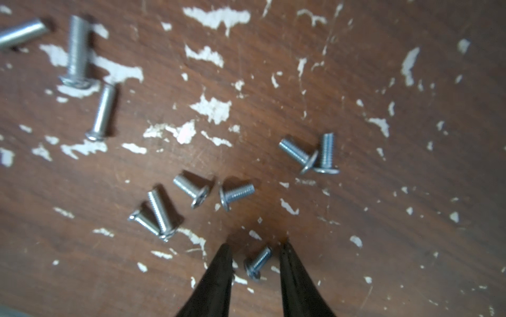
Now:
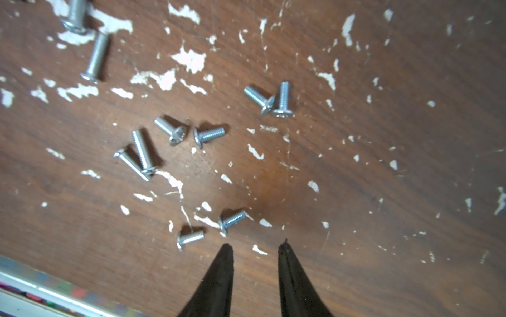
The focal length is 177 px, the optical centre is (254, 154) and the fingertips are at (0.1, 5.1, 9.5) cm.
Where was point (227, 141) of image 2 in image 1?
[257, 196]
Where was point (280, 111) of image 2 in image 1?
[325, 171]
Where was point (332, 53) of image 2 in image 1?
[387, 94]
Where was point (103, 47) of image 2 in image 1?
[110, 100]
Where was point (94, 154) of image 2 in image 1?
[106, 212]
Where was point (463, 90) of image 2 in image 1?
out of view
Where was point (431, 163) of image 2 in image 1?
[502, 215]
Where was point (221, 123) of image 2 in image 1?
[250, 178]
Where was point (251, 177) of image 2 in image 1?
[283, 233]
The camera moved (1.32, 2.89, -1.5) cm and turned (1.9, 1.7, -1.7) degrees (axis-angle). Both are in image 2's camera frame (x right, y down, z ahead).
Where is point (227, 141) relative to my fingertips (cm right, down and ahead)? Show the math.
Match in image 1: (257, 196)
Lens distortion: small
With the camera's turn undone = (257, 196) rotated by (-1.9, -1.7, 1.7) degrees = (250, 202)
Parallax in y = 202 - 141 = 61 px
Pixels from centre = 202 - 154 = 48 px
Depth = (focal length · move down - pixels from centre · move ahead) / parallax = (177 · 2.89 - 48 · (-1.5)) / 61 = (511.53 - (-72)) / 61 = 583.53 / 61 = 9.6 cm
Right of the camera = (x - centre x) · depth / focal length = (227 - 254) · 9.6 / 177 = -1.5 cm
Down from the camera = (y - centre y) · depth / focal length = (141 - 154) · 9.6 / 177 = -0.7 cm
Offset = (right, down, depth) - fingertips = (-1.5, -0.7, 9.6) - (0.1, 5.1, 9.5) = (-1.6, -5.8, 0.1) cm
Is that point where the fingertips would close? no
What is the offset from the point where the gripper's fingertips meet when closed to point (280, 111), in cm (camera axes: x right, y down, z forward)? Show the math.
Match in image 1: (325, 171)
Lens distortion: small
With the camera's turn undone = (325, 171) rotated by (-1.9, -1.7, 1.7) degrees = (319, 179)
Parallax in y = 179 - 111 = 68 px
Pixels from centre = 179 - 154 = 25 px
Depth = (focal length · move down - pixels from centre · move ahead) / parallax = (177 · 2.89 - 25 · (-1.5)) / 68 = (511.53 - (-37.5)) / 68 = 549.03 / 68 = 8.1 cm
Right of the camera ≈ 1.2 cm
Down from the camera ≈ -1.8 cm
Offset = (right, down, depth) - fingertips = (1.2, -1.8, 8.1) - (0.1, 5.1, 9.5) = (1.1, -6.9, -1.4) cm
Is that point where the fingertips would close? no
